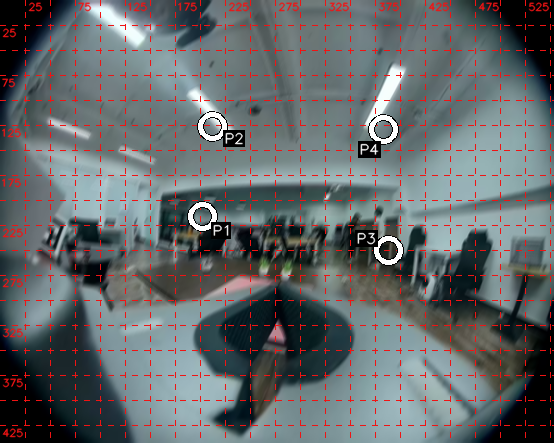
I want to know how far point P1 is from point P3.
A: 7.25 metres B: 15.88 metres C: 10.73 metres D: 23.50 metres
A
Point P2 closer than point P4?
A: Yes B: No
B
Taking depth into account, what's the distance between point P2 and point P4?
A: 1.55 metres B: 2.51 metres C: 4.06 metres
C
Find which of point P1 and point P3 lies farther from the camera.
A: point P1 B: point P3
A
